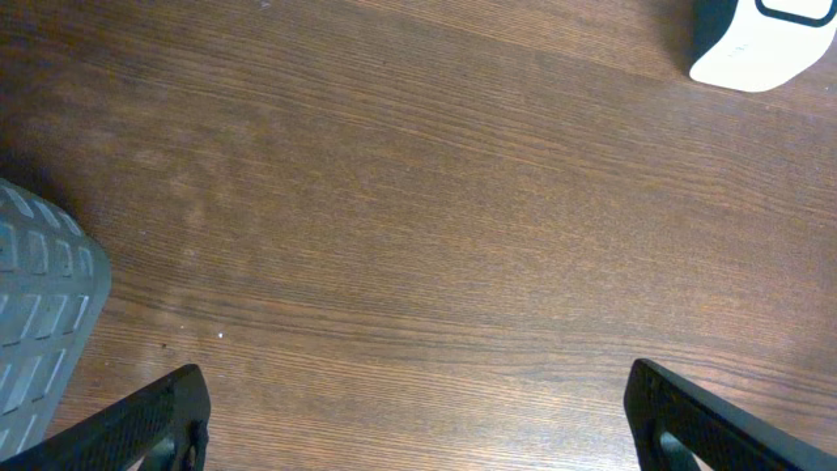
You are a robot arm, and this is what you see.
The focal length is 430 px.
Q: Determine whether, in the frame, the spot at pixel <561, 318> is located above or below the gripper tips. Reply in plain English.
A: In the frame, the spot at pixel <561, 318> is above the gripper tips.
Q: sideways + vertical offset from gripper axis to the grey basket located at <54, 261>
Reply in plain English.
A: The in-plane displacement from the gripper axis to the grey basket located at <54, 261> amounts to 18.2 cm left and 3.1 cm down.
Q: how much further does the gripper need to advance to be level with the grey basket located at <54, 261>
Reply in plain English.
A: In the gripper's forward direction, the gap from the tips to the grey basket located at <54, 261> measures 11.2 cm.
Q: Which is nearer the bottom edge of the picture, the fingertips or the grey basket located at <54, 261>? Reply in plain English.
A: The fingertips are nearer the bottom of the picture than the grey basket located at <54, 261>.
